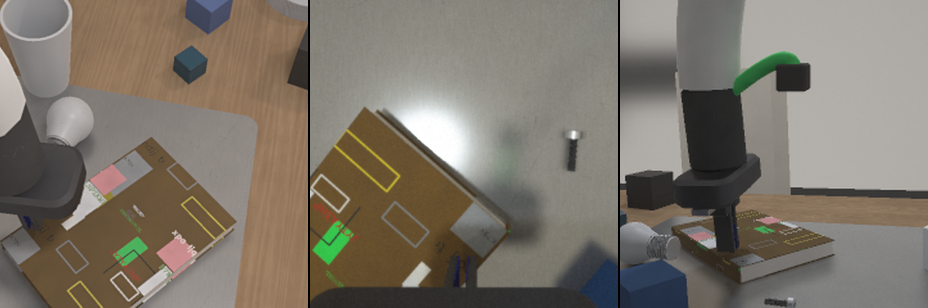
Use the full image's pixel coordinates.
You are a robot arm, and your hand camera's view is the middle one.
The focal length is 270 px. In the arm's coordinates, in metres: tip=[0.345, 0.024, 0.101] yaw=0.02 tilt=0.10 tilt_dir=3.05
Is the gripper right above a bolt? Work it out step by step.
Bolt: at (573, 148)
Where the gripper would land: (465, 264)
Offset right in the image ≈ 0.067 m
Offset up in the image ≈ 0.074 m
Image right, in the arm's axes = (cos(yaw), sin(yaw)) = (cos(0.02), sin(0.02)) = (1.000, 0.020)
Image up, in the arm's axes = (-sin(yaw), cos(yaw)) = (-0.020, 1.000)
Move = offset right × image right + offset up × image up = 0.067 × (1.000, 0.020) + 0.074 × (-0.020, 1.000) = (0.066, 0.075) m
Goal = tip + move = (0.345, 0.024) + (0.066, 0.075) = (0.411, 0.099) m
Length of the move = √(0.066² + 0.075²) = 0.100 m
Lined up (within 0.02 m)? 0.100 ≥ 0.02, so no
